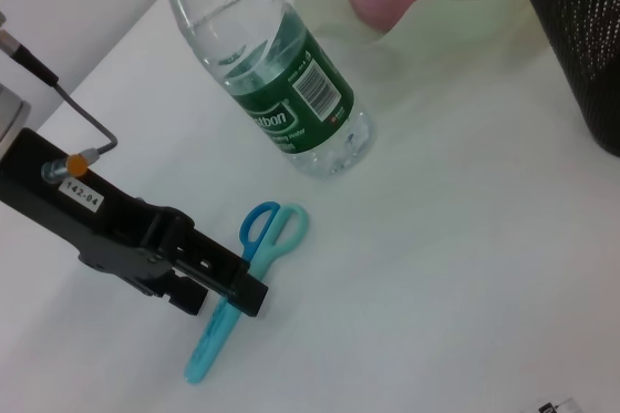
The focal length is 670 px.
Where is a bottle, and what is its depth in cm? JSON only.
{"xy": [246, 34], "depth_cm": 35.4}
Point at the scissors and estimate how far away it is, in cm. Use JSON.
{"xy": [264, 250], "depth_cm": 40.6}
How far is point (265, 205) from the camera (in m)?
0.435
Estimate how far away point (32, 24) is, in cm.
77.2
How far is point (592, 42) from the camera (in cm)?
25.9
